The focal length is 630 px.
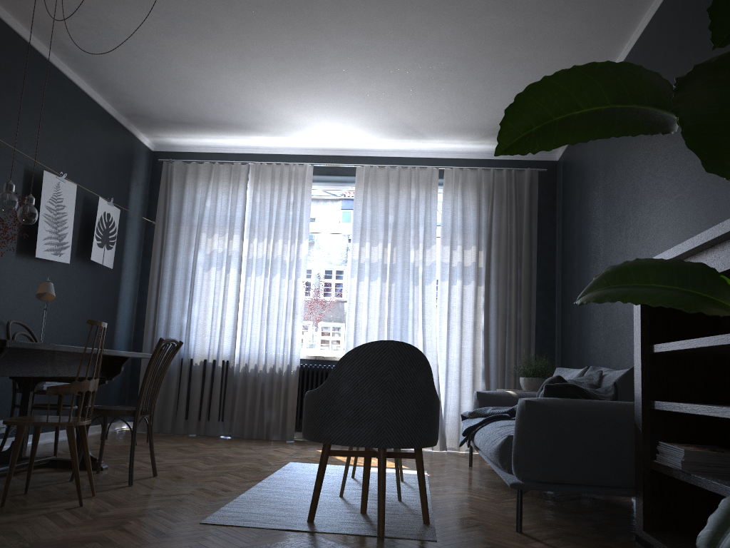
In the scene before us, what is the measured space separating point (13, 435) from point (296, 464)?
2.10 m

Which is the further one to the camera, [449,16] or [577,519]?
[449,16]

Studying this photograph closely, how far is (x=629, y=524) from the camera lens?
3.11 meters

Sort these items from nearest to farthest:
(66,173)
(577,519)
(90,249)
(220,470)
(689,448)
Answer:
(689,448) → (577,519) → (220,470) → (66,173) → (90,249)

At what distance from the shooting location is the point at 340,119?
5866 millimetres

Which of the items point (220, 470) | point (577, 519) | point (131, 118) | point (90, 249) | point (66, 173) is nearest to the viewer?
point (577, 519)

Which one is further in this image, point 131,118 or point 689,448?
point 131,118

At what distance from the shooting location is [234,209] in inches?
255

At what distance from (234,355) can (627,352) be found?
3.68 metres

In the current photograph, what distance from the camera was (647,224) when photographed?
3.85 m

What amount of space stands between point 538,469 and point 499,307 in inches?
135

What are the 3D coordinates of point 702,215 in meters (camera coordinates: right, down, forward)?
(1.66, -0.34, 3.11)

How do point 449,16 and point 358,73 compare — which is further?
point 358,73

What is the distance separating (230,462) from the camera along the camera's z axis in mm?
4520

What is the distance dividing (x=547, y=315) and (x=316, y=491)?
13.3ft

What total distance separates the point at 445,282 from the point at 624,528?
11.2ft

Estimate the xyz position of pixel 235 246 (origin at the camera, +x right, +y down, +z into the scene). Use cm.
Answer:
(-132, -38, 646)

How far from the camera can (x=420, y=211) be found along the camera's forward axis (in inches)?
250

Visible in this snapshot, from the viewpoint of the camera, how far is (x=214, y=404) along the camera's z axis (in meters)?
6.17

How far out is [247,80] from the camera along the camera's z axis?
5189 millimetres

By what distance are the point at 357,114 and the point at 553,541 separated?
4.11 meters

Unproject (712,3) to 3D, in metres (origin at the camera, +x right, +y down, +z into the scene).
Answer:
(0.51, -0.41, 0.92)

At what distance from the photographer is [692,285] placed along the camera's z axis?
80 cm
